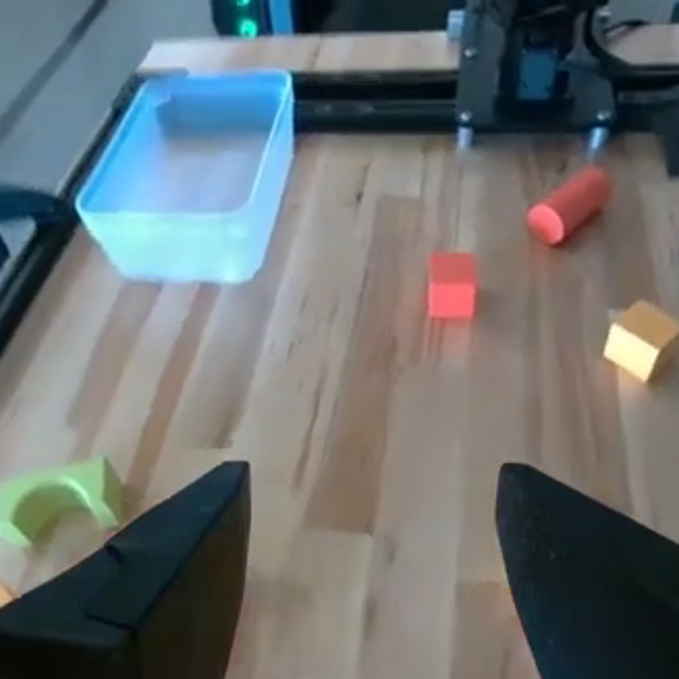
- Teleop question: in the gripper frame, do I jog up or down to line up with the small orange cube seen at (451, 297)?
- Down
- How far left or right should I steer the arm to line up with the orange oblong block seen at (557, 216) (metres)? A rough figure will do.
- Right by 0.15 metres
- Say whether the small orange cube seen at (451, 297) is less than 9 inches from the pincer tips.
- No
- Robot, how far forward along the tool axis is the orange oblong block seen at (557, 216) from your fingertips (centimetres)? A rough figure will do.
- 38 centimetres
